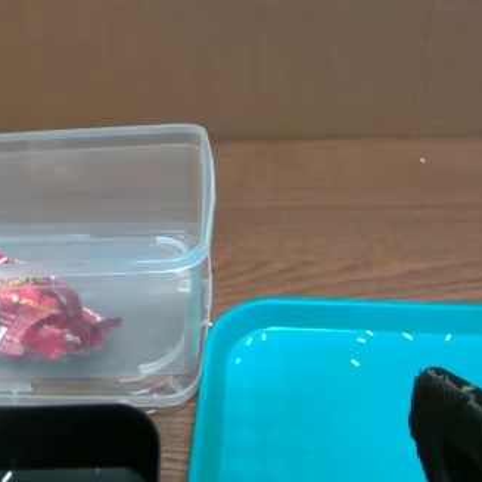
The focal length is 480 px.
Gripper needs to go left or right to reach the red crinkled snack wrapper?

left

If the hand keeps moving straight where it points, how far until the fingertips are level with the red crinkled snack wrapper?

14.5 cm

